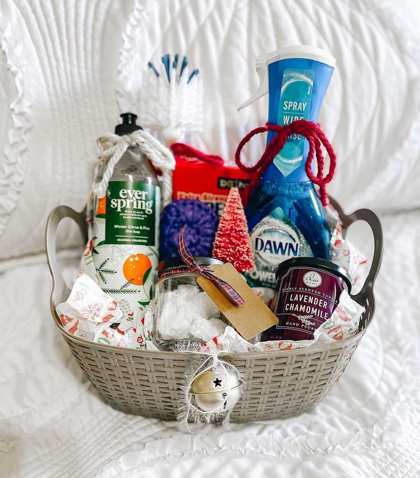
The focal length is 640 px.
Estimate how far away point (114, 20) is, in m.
0.731
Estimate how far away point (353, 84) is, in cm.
75.2
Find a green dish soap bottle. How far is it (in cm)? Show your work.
Location: (128, 227)
Endpoints: (127, 311), (128, 112)
Size in the image = √((128 - 127)² + (311 - 112)²) = 199 px
Actual size ≈ 20.6 cm
Distance = focal length · actual size / size in the image = 640 · 20.6 / 199 = 66.3 cm
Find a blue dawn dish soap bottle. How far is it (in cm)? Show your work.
Location: (287, 177)
Endpoints: (268, 299), (298, 47)
Size in the image = √((298 - 268)² + (299 - 47)²) = 254 px
Actual size ≈ 26.4 cm
Distance = focal length · actual size / size in the image = 640 · 26.4 / 254 = 66.5 cm
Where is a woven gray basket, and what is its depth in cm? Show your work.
Location: (259, 370)
Endpoints: (71, 351), (350, 356)
Size in the image = √((350 - 71)² + (356 - 351)²) = 279 px
Actual size ≈ 25.7 cm
Distance = focal length · actual size / size in the image = 640 · 25.7 / 279 = 59.0 cm
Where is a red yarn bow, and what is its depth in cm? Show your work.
Location: (278, 146)
Endpoints: (236, 151), (334, 155)
Size in the image = √((334 - 236)² + (155 - 151)²) = 98 px
Actual size ≈ 9.8 cm
Distance = focal length · actual size / size in the image = 640 · 9.8 / 98 = 64.0 cm
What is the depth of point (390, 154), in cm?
78.1
